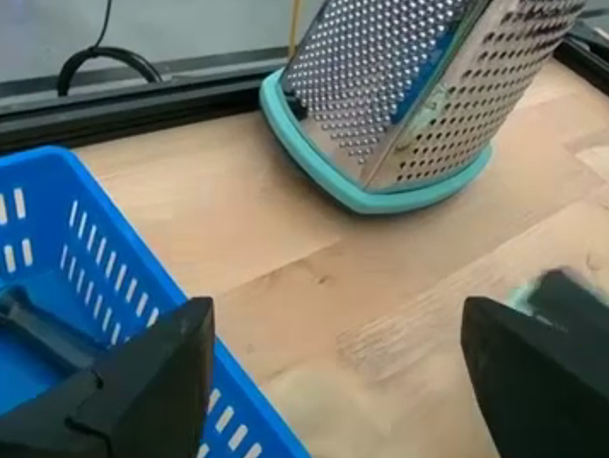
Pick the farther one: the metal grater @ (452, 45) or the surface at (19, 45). The surface at (19, 45)
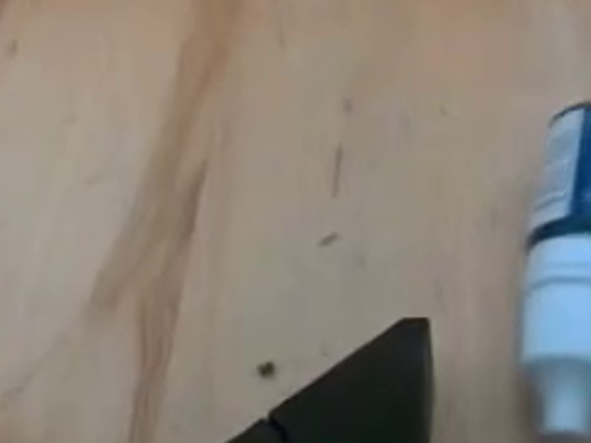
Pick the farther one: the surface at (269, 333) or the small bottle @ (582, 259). The surface at (269, 333)
